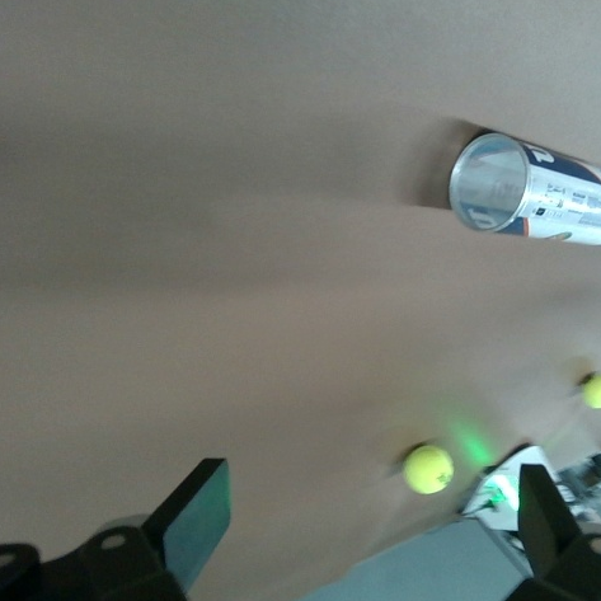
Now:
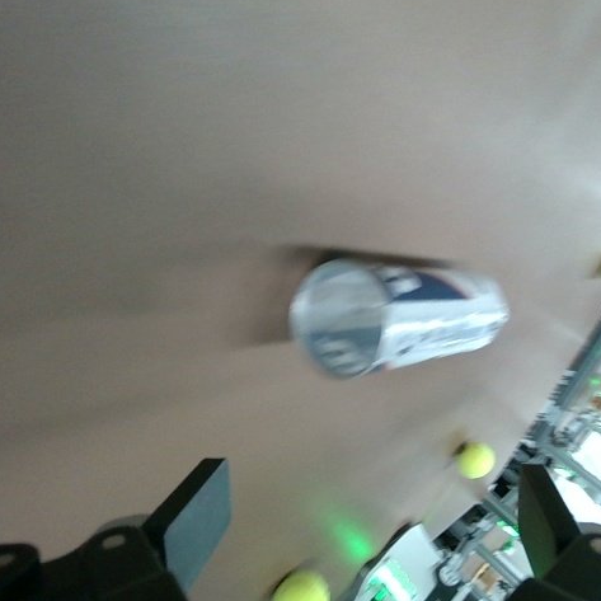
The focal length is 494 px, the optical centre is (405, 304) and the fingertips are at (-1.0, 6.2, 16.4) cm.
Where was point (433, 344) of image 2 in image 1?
[567, 215]
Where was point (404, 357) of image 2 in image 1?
[539, 221]
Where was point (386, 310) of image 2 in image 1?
[528, 171]
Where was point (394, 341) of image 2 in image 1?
[532, 200]
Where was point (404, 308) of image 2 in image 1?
[543, 172]
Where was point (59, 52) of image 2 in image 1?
out of view
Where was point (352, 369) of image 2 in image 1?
[495, 224]
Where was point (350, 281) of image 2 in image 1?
[501, 157]
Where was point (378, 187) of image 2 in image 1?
[529, 76]
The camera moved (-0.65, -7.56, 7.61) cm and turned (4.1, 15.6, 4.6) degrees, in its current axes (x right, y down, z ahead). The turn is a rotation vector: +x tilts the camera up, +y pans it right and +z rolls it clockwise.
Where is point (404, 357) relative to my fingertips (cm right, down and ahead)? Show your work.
In image 1: (539, 221)
Lens distortion: small
With the camera's turn undone = (539, 221) rotated by (-4.1, -15.6, -4.6) degrees = (396, 255)
Shift in y = 255 - 357 = -102 px
Pixels from centre = 255 - 304 = -49 px
Depth = (focal length * move down - pixels from centre * move ahead) / shift = (494 * (-7.56) - (-49) * 7.61) / (-102) = (-3734.64 - (-372.89)) / (-102) = -3361.75 / (-102) = 33.0 cm
Right of the camera = (x - centre x) * depth / focal length = (404 - 405) * 33.0 / 494 = -0.1 cm
Down from the camera = (y - centre y) * depth / focal length = (357 - 304) * 33.0 / 494 = 3.5 cm
From the fingertips = (right, down, depth) - fingertips = (-0.1, 3.5, 33.0) - (-1.0, 6.2, 16.4) = (0.9, -2.7, 16.6) cm
Is that point where the fingertips would close? no
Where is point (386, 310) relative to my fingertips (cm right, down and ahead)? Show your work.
In image 1: (528, 171)
Lens distortion: small
With the camera's turn undone = (528, 171) rotated by (-4.1, -15.6, -4.6) degrees = (381, 208)
Shift in y = 208 - 310 = -102 px
Pixels from centre = 208 - 304 = -96 px
Depth = (focal length * move down - pixels from centre * move ahead) / shift = (494 * (-7.56) - (-96) * 7.61) / (-102) = (-3734.64 - (-730.56)) / (-102) = -3004.08 / (-102) = 29.5 cm
Right of the camera = (x - centre x) * depth / focal length = (386 - 405) * 29.5 / 494 = -1.1 cm
Down from the camera = (y - centre y) * depth / focal length = (310 - 304) * 29.5 / 494 = 0.4 cm
From the fingertips = (right, down, depth) - fingertips = (-1.1, 0.4, 29.5) - (-1.0, 6.2, 16.4) = (-0.1, -5.8, 13.1) cm
Is that point where the fingertips would close? no
